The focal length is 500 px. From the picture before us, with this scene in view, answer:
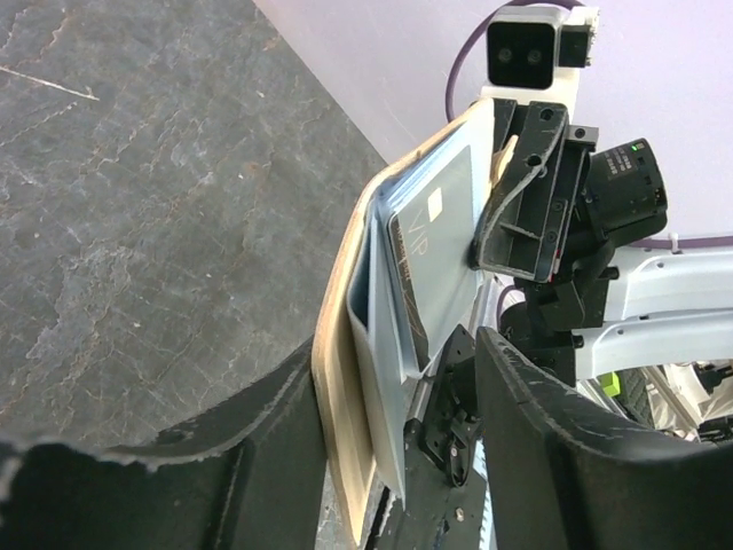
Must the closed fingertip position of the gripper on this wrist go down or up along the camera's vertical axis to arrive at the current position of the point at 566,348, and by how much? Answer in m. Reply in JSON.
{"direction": "down", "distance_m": 0.047}

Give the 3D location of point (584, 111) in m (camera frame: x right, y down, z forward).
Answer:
(0.288, -0.216, 0.629)

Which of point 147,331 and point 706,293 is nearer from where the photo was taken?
point 147,331

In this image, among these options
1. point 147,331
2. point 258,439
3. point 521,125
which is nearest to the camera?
point 258,439

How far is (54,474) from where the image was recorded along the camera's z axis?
0.035m

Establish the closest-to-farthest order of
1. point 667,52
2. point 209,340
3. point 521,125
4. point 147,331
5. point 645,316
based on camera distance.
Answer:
point 521,125 < point 147,331 < point 209,340 < point 645,316 < point 667,52

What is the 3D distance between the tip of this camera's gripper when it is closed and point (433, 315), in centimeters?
6.0

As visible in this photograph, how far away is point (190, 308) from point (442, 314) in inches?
8.39

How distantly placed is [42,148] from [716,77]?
0.692m

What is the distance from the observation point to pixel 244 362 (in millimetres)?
368

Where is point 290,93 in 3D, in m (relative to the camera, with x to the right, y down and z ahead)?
(-0.091, -0.220, 0.610)

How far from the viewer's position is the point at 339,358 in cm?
12.7

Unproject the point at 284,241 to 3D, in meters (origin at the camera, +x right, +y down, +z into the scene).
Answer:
(-0.075, -0.031, 0.466)

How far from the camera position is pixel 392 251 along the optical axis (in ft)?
0.543

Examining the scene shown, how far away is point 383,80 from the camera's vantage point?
0.691 metres

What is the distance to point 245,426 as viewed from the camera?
8.0 centimetres

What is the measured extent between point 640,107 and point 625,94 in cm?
2.6

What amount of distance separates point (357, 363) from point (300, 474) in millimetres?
50

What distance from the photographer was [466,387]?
507 millimetres

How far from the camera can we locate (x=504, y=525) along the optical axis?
91 millimetres

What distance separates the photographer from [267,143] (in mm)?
522

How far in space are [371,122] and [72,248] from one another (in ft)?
1.607

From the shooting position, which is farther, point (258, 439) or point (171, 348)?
point (171, 348)

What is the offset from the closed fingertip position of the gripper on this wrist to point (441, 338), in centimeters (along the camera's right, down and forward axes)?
(2.2, 0.9, 6.9)

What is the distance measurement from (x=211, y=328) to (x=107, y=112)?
18.5 centimetres

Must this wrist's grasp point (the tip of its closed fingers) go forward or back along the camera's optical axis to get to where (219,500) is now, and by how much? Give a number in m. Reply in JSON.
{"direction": "back", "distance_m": 0.094}

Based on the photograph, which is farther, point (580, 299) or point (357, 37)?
point (357, 37)
